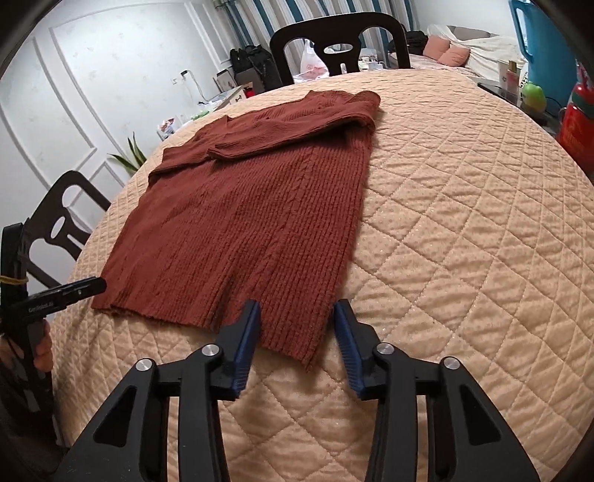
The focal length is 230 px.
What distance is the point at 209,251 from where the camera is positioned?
0.175m

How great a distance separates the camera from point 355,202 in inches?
6.42

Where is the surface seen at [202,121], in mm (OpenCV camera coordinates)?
(-243, -340, 499)

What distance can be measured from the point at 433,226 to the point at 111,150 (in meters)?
1.886

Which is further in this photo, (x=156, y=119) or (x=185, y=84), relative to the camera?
(x=185, y=84)

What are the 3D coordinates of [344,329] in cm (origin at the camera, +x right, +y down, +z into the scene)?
(2.2, 3.5, 9.4)

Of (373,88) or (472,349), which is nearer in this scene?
(472,349)

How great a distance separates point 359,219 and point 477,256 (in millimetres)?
91

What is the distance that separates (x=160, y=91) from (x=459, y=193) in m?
2.476

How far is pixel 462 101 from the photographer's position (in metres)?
0.226

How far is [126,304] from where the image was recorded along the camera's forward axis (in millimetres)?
175

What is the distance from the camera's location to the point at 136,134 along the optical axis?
1350 millimetres

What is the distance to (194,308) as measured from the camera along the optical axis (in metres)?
0.146

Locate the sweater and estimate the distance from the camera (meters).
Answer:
(260, 223), 0.175 meters

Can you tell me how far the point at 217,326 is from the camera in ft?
0.449

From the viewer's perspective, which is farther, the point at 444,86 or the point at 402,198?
the point at 444,86

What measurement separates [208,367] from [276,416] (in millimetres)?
63

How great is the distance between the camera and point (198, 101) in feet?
6.550
